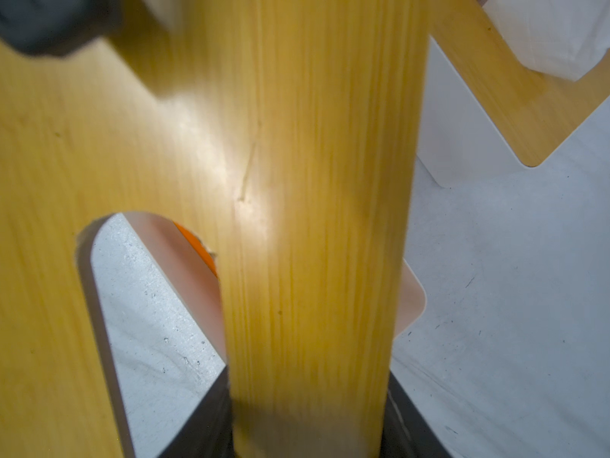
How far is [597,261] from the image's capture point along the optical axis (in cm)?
30.3

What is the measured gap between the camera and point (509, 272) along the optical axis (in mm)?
286

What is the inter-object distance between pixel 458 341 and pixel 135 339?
32.6cm

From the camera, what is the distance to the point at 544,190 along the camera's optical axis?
0.298m

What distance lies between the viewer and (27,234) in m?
0.059

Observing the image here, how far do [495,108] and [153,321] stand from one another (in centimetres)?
32.8

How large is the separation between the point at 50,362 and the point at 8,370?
0.042 ft

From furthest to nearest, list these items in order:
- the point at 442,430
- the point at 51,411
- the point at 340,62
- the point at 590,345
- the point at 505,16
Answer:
the point at 590,345 > the point at 442,430 > the point at 505,16 > the point at 51,411 > the point at 340,62

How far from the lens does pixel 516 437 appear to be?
0.278 meters

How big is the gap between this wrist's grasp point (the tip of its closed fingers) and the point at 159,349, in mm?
207

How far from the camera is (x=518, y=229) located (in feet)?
0.953

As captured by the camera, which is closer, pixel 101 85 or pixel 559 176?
pixel 101 85

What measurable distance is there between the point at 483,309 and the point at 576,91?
0.657 ft

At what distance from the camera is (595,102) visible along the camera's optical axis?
0.193 meters

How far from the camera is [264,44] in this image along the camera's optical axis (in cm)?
4.6

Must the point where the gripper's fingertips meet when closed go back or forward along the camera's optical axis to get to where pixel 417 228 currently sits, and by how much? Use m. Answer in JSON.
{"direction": "forward", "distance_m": 0.180}

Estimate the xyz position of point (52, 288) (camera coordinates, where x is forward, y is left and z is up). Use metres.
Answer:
(0.063, 0.062, -0.014)

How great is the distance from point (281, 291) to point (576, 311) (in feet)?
1.342

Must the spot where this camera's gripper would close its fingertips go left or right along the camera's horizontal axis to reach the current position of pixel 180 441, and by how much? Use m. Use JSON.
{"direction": "left", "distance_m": 0.025}

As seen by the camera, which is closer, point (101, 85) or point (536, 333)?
point (101, 85)

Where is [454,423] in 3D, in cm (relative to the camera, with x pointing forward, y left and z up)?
(27.0, -15.9, -19.2)

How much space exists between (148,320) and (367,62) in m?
0.272

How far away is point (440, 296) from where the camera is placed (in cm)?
27.5

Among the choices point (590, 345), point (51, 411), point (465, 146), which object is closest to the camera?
point (51, 411)

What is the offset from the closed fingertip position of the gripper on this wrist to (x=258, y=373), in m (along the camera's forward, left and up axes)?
(-0.040, 0.011, 0.022)

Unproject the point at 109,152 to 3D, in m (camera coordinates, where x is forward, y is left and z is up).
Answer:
(0.053, 0.040, 0.015)

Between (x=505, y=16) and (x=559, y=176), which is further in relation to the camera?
(x=559, y=176)
